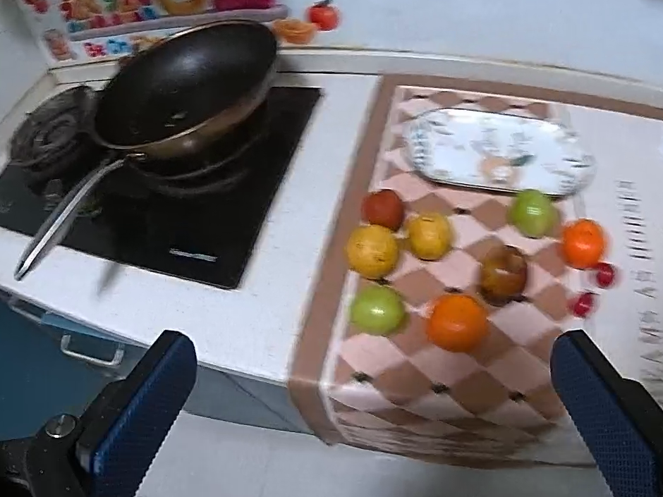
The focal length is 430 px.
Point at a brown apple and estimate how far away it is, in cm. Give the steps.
Pixel: (503, 272)
Edges: (503, 244), (503, 303)
Size in the image = 303 − 244 = 59 px
Real size ≈ 6.6 cm
Depth = focal length × real size / size in the image = 430 × 6.6 / 59 = 48.1 cm
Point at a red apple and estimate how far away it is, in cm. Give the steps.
Pixel: (382, 207)
Edges: (363, 201), (404, 214)
Size in the image = √((404 − 363)² + (214 − 201)²) = 43 px
Real size ≈ 5.3 cm
Depth = focal length × real size / size in the image = 430 × 5.3 / 43 = 53.0 cm
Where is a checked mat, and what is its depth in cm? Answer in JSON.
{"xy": [439, 383], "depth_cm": 43.2}
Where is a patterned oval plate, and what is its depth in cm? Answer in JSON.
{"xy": [499, 150], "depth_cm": 63.2}
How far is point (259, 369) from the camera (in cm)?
45.4
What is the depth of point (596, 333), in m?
0.447
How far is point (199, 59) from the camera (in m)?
0.684
